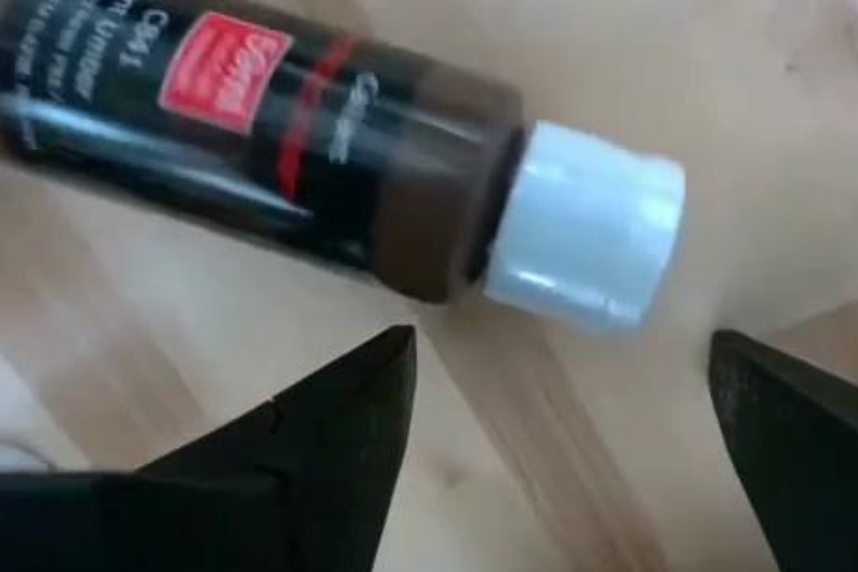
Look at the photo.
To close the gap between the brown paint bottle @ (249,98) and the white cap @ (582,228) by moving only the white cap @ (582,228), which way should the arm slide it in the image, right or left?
left

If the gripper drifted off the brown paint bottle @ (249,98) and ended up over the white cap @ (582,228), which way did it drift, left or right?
right

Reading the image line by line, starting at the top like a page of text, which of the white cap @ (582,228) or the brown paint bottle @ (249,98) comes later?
the white cap

